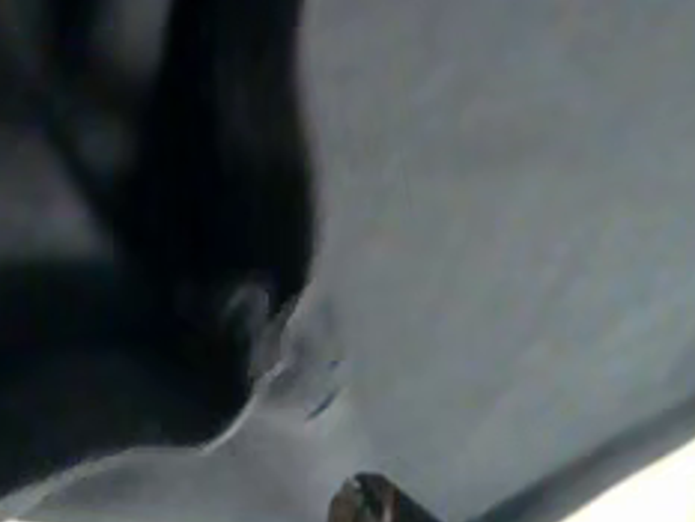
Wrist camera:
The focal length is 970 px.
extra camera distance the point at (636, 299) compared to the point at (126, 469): 100 millimeters
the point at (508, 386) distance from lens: 253 millimeters
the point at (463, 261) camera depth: 223 millimeters
